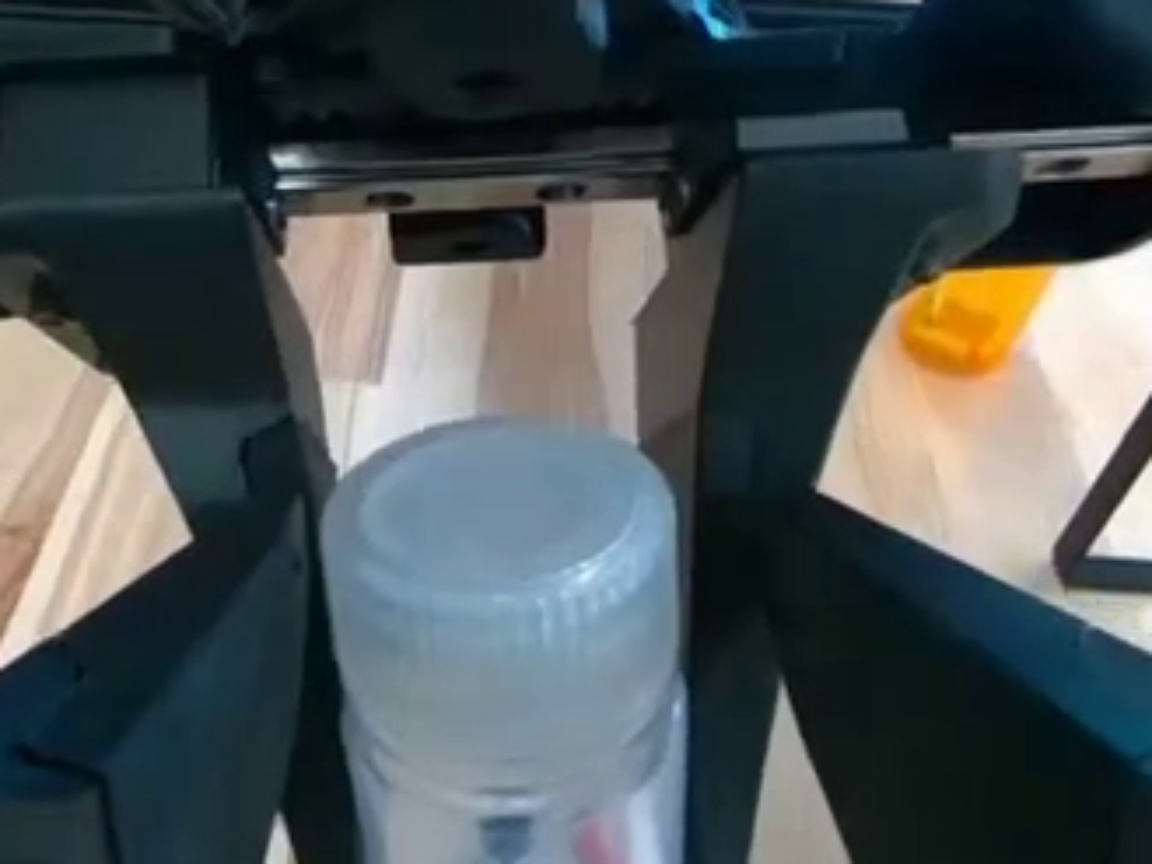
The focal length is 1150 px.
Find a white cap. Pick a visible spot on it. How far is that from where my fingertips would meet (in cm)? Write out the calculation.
Where the fingertips would meet: at (559, 537), depth ≈ 10.9 cm
White cap: at (498, 529), depth ≈ 10.1 cm
Forward = object depth - fingertip depth = 10.1 - 10.9 = -0.8 cm
Right of the fingertips ≈ -0.6 cm
Down from the fingertips ≈ -0.2 cm
Total distance = √(forward² + right² + down²) = √((-0.8)² + (-0.6)² + (-0.2)²) = 1.0 cm
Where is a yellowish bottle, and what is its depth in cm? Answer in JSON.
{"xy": [964, 320], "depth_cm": 37.9}
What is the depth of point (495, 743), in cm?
10.0
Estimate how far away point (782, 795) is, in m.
0.277
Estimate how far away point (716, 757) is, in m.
0.124
